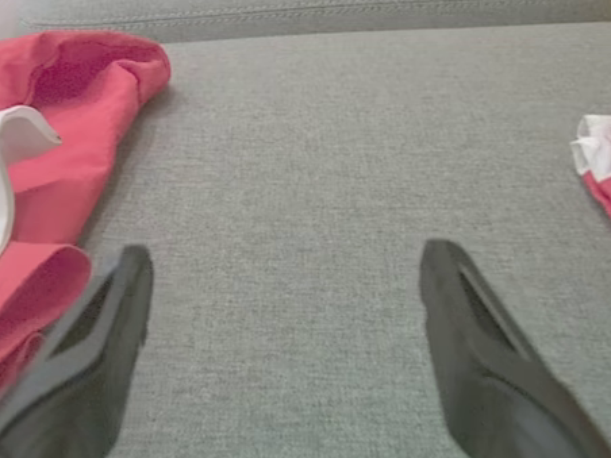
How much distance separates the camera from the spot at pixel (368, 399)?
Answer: I'd say 18.9 cm.
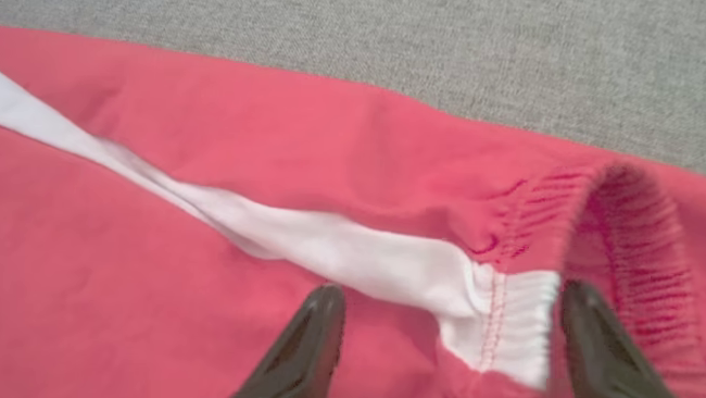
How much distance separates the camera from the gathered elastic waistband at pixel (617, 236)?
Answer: I'd say 10.7 cm.
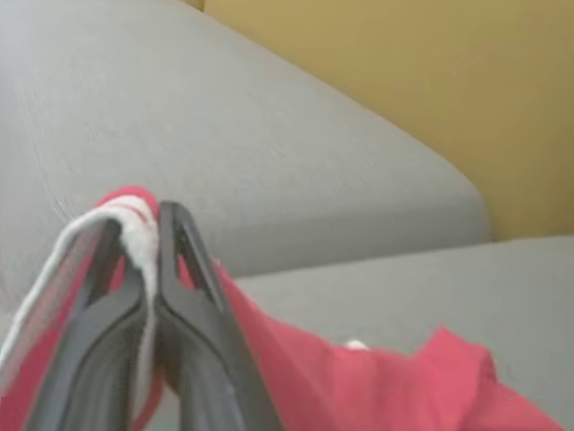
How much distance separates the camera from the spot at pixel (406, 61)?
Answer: I'd say 91.2 cm.
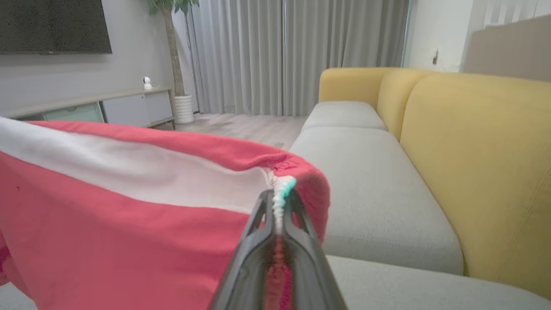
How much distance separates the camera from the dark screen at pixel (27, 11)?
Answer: I'd say 181.1 cm.
